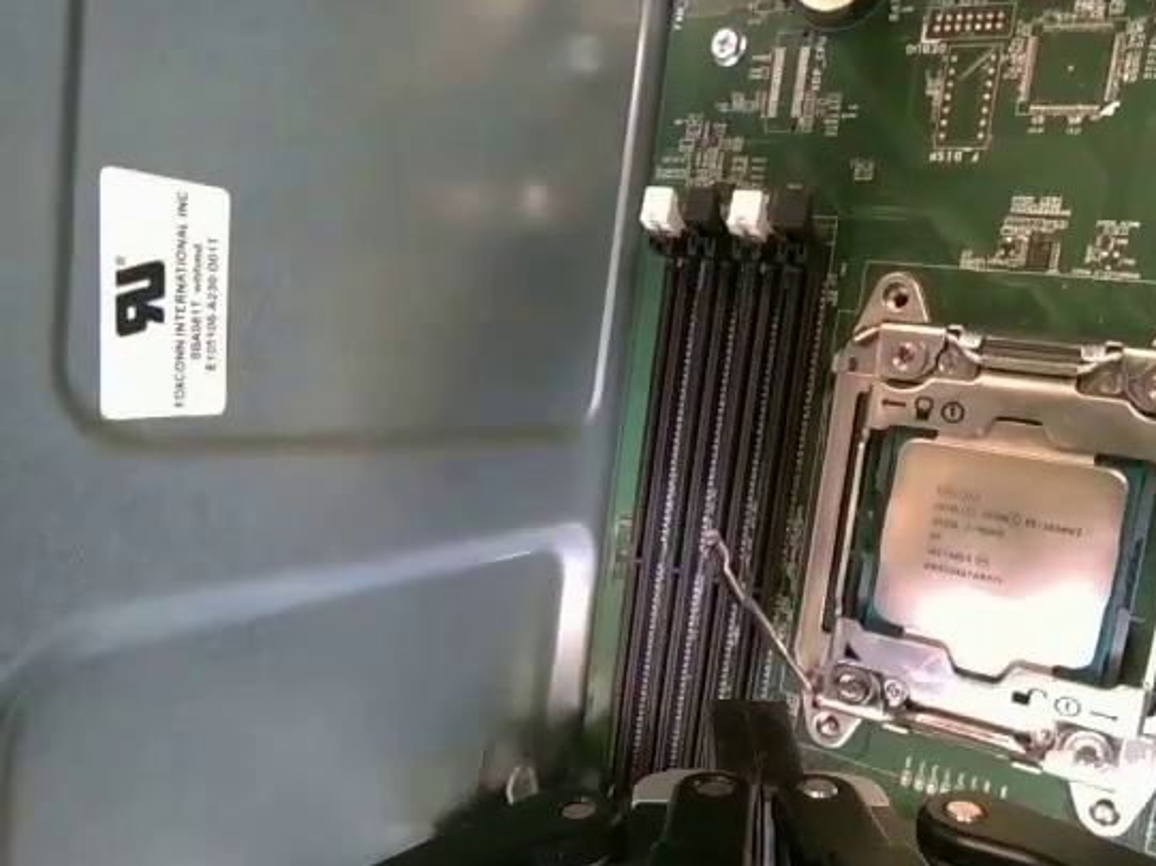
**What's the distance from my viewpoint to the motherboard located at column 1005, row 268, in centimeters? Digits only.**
16.5

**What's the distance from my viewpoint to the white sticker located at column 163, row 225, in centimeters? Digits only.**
10.4

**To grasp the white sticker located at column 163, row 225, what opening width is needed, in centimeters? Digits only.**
1.5

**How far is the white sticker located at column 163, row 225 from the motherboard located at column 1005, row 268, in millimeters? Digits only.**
142

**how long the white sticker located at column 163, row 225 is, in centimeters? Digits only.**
3.0

